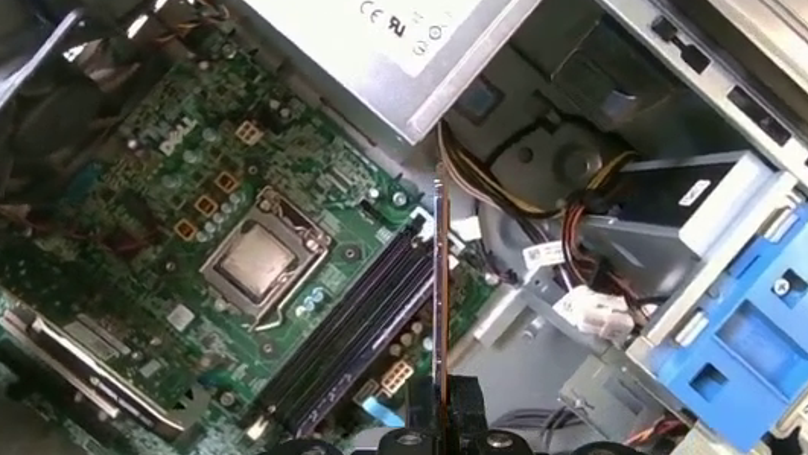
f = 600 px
To reach the motherboard at pixel [221, 285], does the white sticker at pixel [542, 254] need to go left or right, judging by the image?
Left.
Is the motherboard at pixel [221, 285] supposed to come closer to the camera or go farther from the camera to get to the blue bracket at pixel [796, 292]?
Closer.
In the camera view, which way is the white sticker from the blue bracket: left or right?
Left.
So if the blue bracket at pixel [796, 292] were to go to where the processor socket at pixel [273, 250] is, what's that move in the camera's left/right, up/down and forward/back?
Left: 213mm, up: 7mm and forward: 139mm.
If the robot picked up the blue bracket and carried it to the white sticker, would that object end up farther from the camera or closer to it than where it started?
Farther.
I'm curious, is the processor socket wider than 30mm? Answer yes or no.
Yes.
